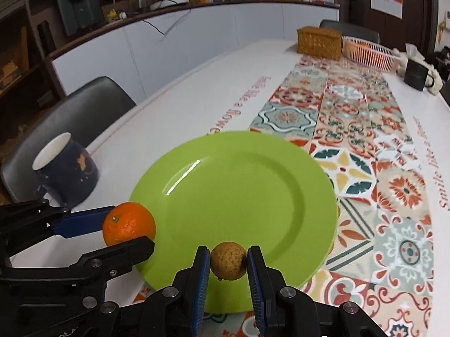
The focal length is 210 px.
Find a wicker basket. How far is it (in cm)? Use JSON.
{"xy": [315, 41], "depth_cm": 52.7}
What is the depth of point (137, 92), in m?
0.918
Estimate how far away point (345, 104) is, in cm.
34.1
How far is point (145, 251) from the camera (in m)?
0.131
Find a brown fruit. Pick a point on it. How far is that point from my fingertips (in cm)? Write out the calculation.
Where the fingertips would meet: at (230, 254), depth: about 12.9 cm
Brown fruit: at (228, 257), depth: about 11.1 cm
Ahead = object depth - fingertip depth = 11.1 - 12.9 = -1.8 cm
Right of the fingertips: about -0.1 cm
Down from the fingertips: about -0.3 cm
Total distance = sqrt(ahead^2 + right^2 + down^2) = sqrt((-1.8)^2 + (-0.1)^2 + (-0.3)^2) = 1.8 cm
